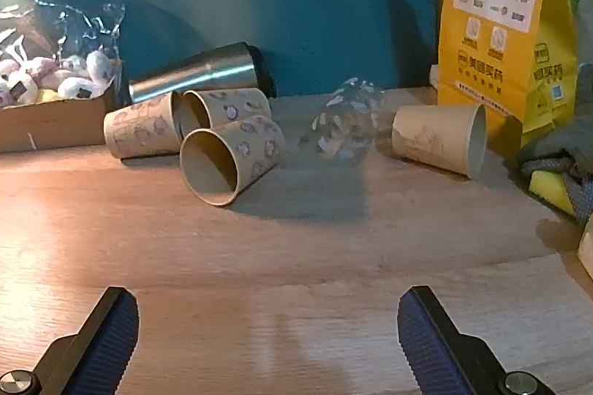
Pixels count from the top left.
**The cup at 239,144 — how wide is it in reality (cm)? Just the number.**
6.1

**How long is the cup at 239,144 in actual size (cm)? Just the number.**
10.0

**What's the range from the camera to the yellow bag at 507,31 (cm)? Just the number.**
38.2

